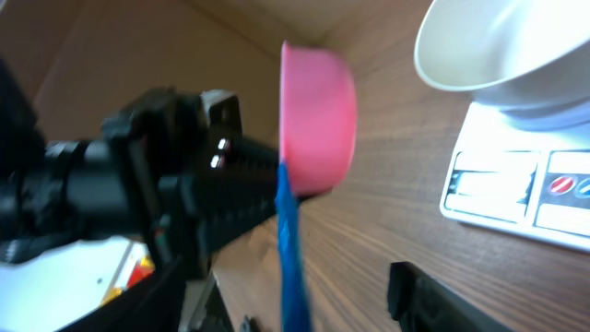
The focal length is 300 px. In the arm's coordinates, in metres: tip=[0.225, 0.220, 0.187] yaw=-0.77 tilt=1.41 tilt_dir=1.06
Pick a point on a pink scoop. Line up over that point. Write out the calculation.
Pink scoop: at (318, 100)
Going straight down, the gripper lands: below the image
Error right in the image ≈ 0.028 m
Error up in the image ≈ 0.062 m
Image right, in the arm's axes = (cos(yaw), sin(yaw)) = (cos(-0.77), sin(-0.77)) = (0.718, -0.696)
Image up, in the arm's axes = (-sin(yaw), cos(yaw)) = (0.696, 0.718)
Move = error right · image right + error up · image up = 0.028 · (0.718, -0.696) + 0.062 · (0.696, 0.718) = (0.063, 0.025) m
Target = tip + move = (0.225, 0.220) + (0.063, 0.025) = (0.288, 0.245) m
Length of the move = √(0.063² + 0.025²) = 0.068 m
Lined up before the move (within 0.02 m)? 0.068 ≥ 0.02, so no
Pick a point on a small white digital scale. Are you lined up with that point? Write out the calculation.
Small white digital scale: at (517, 190)
Going straight down, the gripper lands: below the image
Error right in the image ≈ 0.033 m
Error up in the image ≈ 0.106 m
Image right, in the arm's axes = (cos(yaw), sin(yaw)) = (cos(-0.77), sin(-0.77)) = (0.718, -0.696)
Image up, in the arm's axes = (-sin(yaw), cos(yaw)) = (0.696, 0.718)
Move = error right · image right + error up · image up = 0.033 · (0.718, -0.696) + 0.106 · (0.696, 0.718) = (0.097, 0.053) m
Target = tip + move = (0.225, 0.220) + (0.097, 0.053) = (0.322, 0.273) m
Length of the move = √(0.097² + 0.053²) = 0.111 m
Lined up (within 0.02 m)? 0.111 ≥ 0.02, so no
